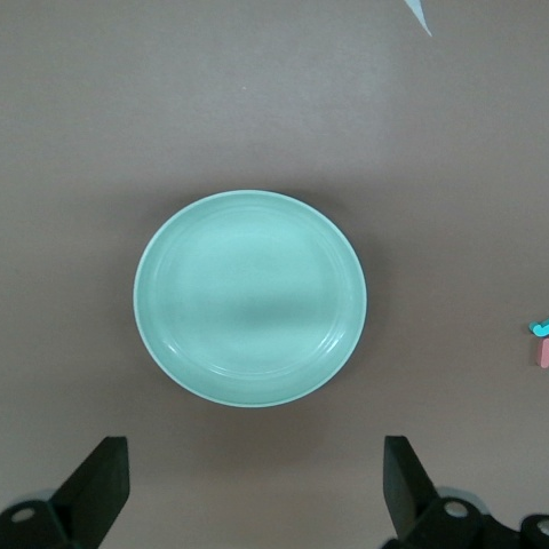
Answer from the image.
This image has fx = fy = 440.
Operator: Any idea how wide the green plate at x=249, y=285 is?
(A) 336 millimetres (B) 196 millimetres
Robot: (B) 196 millimetres
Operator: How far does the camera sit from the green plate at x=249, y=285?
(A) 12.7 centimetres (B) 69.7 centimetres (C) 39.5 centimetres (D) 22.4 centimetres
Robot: (C) 39.5 centimetres
